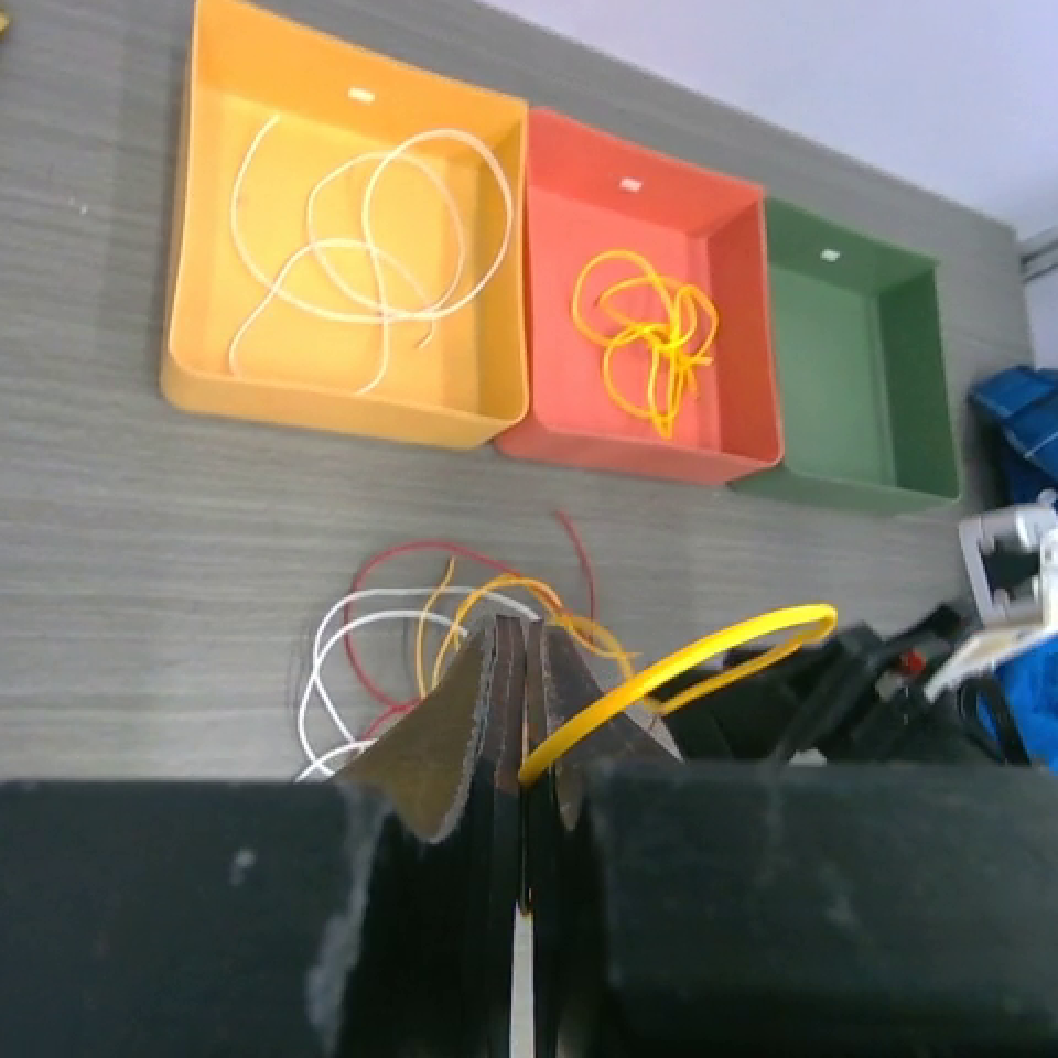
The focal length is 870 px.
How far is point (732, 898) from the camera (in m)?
0.031
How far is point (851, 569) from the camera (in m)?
0.653
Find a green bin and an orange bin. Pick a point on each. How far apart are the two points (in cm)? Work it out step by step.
Green bin: at (869, 430), depth ~ 69.3 cm
Orange bin: at (333, 100), depth ~ 48.9 cm
Difference across the image ~ 41.6 cm
Depth difference = 69.3 - 48.9 = 20.4 cm
Straight-line distance = sqrt(difference across the image**2 + depth difference**2) = sqrt(41.6**2 + 20.4**2) = 46.3 cm
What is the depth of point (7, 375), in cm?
40.2
